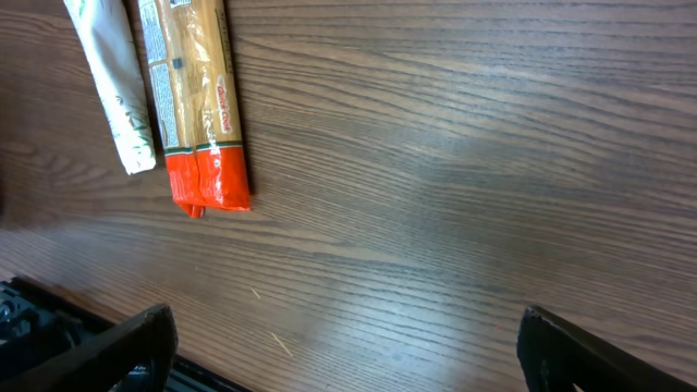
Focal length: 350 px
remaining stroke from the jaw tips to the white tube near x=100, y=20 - 290 millimeters
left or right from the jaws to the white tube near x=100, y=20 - left
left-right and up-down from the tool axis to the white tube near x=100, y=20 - left: 230 millimeters and up: 84 millimeters
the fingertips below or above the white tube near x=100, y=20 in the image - below
